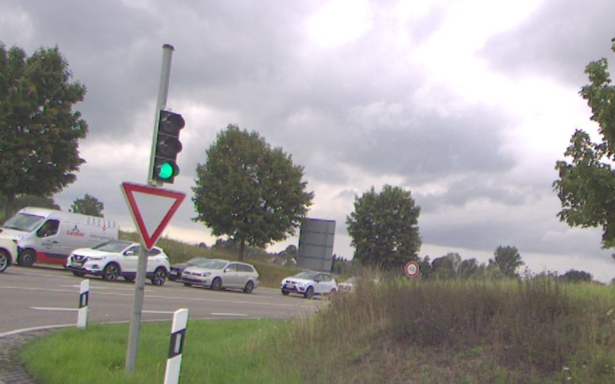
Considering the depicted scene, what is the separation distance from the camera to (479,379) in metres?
8.55

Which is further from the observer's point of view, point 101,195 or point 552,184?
point 552,184

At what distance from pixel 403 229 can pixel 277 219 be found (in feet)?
66.1

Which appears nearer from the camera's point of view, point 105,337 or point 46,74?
point 105,337

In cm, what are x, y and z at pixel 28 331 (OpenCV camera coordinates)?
(-450, 225, 1288)

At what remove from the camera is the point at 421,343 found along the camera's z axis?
9.96m

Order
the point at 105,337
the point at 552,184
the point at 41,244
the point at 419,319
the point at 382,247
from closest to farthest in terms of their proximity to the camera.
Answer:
the point at 419,319, the point at 105,337, the point at 552,184, the point at 41,244, the point at 382,247

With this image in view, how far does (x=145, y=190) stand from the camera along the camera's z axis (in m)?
9.24

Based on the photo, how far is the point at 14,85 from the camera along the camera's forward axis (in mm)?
42958

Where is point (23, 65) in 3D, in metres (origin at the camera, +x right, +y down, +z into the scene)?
(-15.43, -6.51, 45.77)

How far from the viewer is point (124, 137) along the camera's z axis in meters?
9.41

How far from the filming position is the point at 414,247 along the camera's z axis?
72211 mm

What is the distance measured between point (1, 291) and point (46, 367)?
10805mm

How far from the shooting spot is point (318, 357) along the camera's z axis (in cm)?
1069

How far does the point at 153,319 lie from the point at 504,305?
32.1 ft

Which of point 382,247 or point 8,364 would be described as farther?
point 382,247

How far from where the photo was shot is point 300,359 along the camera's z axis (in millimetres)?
10700

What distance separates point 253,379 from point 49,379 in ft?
8.14

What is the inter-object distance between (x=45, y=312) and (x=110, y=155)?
784 cm

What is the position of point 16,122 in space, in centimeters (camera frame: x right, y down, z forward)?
(-1514, -333, 4343)

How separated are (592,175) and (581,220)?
1057 mm

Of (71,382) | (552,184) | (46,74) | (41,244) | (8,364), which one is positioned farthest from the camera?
(46,74)

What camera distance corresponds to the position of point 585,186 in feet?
49.1
